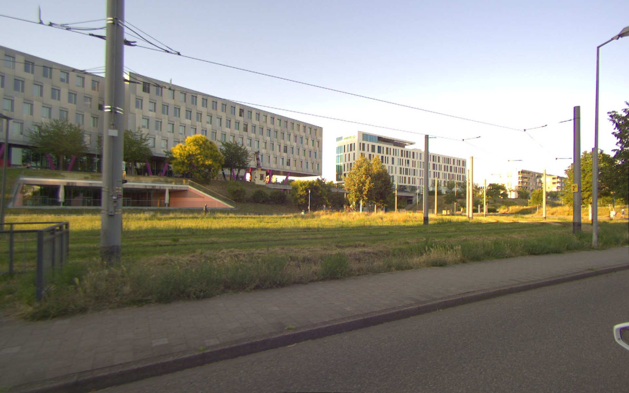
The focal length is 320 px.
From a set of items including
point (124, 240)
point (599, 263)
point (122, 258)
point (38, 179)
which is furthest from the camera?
point (38, 179)

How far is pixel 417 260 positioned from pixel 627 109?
23.2 meters

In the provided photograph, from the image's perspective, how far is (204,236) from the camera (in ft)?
37.2

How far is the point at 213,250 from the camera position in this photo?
824 centimetres

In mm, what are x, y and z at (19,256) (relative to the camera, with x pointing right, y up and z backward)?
(-6584, -1232, -7129)

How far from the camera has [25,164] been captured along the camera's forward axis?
171ft

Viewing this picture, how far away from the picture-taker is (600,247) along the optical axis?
37.3 ft

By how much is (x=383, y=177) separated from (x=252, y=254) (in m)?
50.8

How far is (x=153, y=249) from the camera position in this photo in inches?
330

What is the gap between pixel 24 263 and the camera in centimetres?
628

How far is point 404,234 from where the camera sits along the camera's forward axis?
13.4m

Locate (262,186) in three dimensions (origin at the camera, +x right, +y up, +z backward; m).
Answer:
(-11.77, 2.50, -69.60)

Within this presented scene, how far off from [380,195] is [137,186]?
141 feet

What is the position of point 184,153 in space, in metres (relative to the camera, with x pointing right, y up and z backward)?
(-23.88, 7.92, -58.26)

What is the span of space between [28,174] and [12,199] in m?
8.56

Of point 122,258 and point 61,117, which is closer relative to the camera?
point 122,258

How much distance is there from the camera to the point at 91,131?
6808cm

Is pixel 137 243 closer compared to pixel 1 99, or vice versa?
pixel 137 243

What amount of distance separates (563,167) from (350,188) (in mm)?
31515

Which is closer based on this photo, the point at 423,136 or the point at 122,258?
the point at 122,258

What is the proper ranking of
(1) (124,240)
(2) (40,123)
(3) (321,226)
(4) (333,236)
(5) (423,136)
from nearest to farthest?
(1) (124,240)
(4) (333,236)
(3) (321,226)
(5) (423,136)
(2) (40,123)

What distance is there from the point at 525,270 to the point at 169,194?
62922 millimetres

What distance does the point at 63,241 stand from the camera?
5920 millimetres
